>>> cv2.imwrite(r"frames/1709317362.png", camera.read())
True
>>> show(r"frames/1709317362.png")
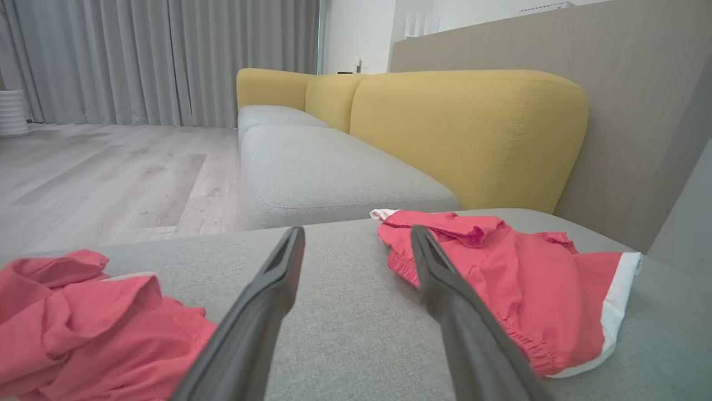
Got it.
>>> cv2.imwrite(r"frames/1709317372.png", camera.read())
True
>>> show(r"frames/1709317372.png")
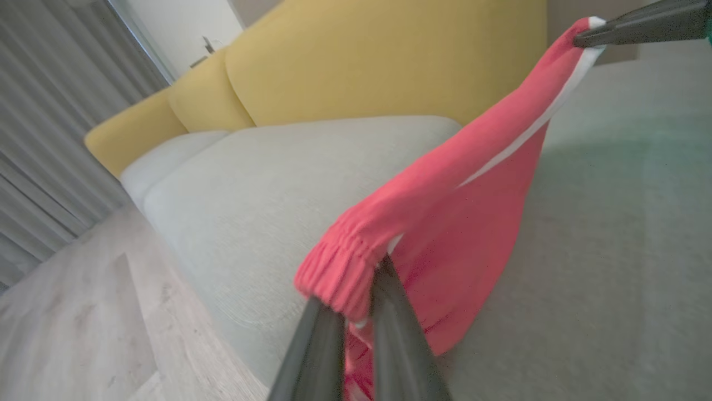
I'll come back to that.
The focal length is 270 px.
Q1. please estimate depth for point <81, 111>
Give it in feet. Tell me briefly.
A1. About 7 feet from the camera.

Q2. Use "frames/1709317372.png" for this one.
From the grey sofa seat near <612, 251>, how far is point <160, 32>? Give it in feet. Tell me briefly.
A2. Roughly 9 feet.

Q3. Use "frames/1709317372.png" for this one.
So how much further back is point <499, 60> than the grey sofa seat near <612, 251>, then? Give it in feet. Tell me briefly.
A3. Roughly 1 foot farther from the camera.

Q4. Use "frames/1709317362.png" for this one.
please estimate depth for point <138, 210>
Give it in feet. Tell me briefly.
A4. The camera is 4 feet from point <138, 210>.

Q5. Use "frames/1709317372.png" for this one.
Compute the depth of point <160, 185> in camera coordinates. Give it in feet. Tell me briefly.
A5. It's roughly 3 feet from the lens.

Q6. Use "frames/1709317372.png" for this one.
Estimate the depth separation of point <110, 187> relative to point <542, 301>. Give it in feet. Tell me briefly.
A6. Estimated 8 feet.

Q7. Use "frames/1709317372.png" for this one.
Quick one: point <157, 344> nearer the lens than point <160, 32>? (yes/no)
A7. yes

